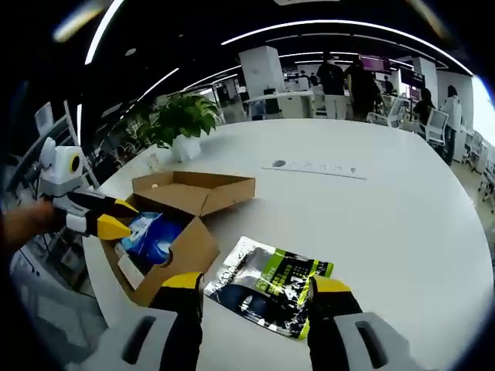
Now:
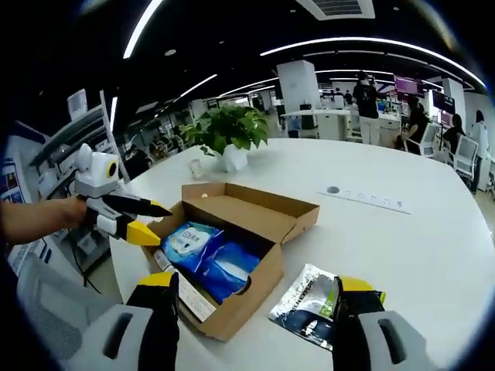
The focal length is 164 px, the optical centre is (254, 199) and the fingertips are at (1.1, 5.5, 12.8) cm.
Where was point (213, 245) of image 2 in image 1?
[153, 227]
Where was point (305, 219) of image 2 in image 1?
[228, 191]
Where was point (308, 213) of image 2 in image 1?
[230, 185]
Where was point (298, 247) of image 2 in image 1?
[235, 222]
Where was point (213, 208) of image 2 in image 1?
[156, 195]
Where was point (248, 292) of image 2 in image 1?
[173, 265]
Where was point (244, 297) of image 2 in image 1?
[169, 269]
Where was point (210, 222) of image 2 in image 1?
[154, 208]
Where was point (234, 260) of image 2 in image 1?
[169, 238]
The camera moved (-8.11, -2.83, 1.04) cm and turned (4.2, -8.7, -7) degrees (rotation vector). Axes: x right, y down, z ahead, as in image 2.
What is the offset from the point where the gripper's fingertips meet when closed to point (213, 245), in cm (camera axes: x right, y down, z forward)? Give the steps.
Match in image 1: (153, 227)
Lens distortion: too large to triangulate
Depth by eye ≈ 27.6 cm
Right of the camera ≈ -7.3 cm
Down from the camera ≈ 8.1 cm
Offset = (right, down, depth) - fingertips = (-7.3, 8.1, 27.6) - (1.1, 5.5, 12.8) = (-8.4, 2.6, 14.8) cm
Is that point where the fingertips would close? no
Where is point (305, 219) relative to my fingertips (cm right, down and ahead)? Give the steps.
Match in image 1: (228, 191)
Lens distortion: small
Corrected for the turn = (228, 191) rotated by (-4.2, 8.7, 7) degrees = (254, 201)
Parallax in x = 254 - 305 = -51 px
Pixels from centre = 254 - 254 = 0 px
Depth = (focal length * move right - pixels from centre * move ahead) / parallax = (164 * (-8.11) - 0 * 1.04) / (-51) = (-1330.04 - 0) / (-51) = -1330.04 / (-51) = 26.1 cm
Right of the camera ≈ 8.4 cm
Down from the camera ≈ 3.4 cm
Offset = (right, down, depth) - fingertips = (8.4, 3.4, 26.1) - (1.1, 5.5, 12.8) = (7.3, -2.1, 13.3) cm
Is that point where the fingertips would close? no
